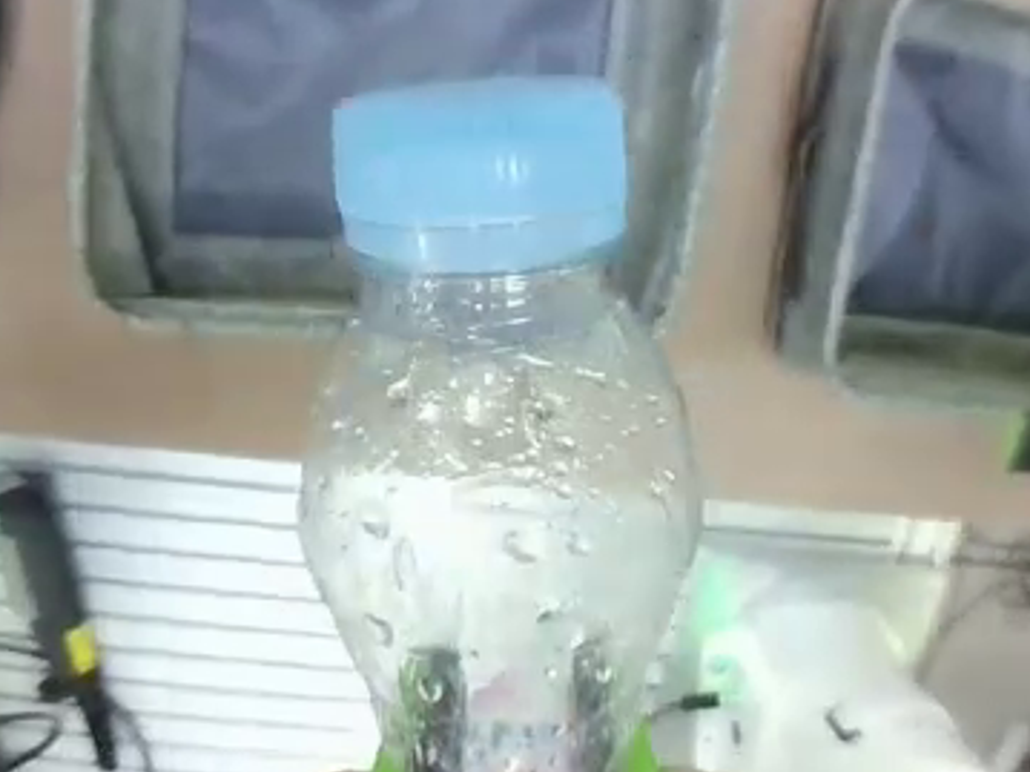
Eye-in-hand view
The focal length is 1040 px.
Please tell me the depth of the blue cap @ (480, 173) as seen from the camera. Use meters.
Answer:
0.094m
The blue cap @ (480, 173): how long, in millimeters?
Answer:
29mm
